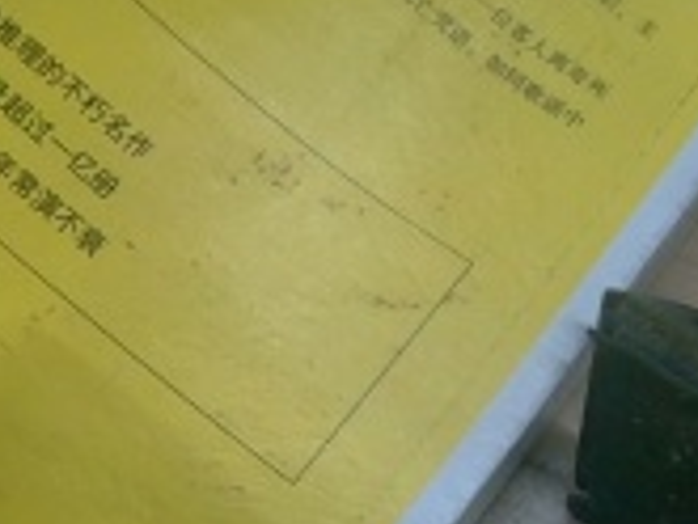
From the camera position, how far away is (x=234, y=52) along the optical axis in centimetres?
10.5

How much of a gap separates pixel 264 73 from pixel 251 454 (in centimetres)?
4.3

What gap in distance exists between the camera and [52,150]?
0.10m

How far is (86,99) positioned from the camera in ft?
0.33

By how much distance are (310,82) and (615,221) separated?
0.117ft

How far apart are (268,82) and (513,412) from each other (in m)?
0.04

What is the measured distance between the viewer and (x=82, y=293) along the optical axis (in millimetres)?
94

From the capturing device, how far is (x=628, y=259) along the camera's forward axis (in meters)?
0.10

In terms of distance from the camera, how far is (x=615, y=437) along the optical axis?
0.09 meters

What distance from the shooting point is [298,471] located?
8.9 centimetres

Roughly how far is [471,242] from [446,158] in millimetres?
10

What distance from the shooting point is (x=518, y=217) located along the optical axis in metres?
0.10

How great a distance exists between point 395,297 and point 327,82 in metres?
0.03

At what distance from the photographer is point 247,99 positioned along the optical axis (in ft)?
0.34

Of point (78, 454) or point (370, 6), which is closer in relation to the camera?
point (78, 454)

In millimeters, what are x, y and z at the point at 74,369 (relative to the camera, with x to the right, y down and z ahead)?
(-28, 11, 92)

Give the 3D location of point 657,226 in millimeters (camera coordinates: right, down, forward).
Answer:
(31, -4, 104)

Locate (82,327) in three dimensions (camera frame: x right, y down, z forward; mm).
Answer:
(-28, 7, 93)

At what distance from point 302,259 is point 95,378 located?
0.98 inches
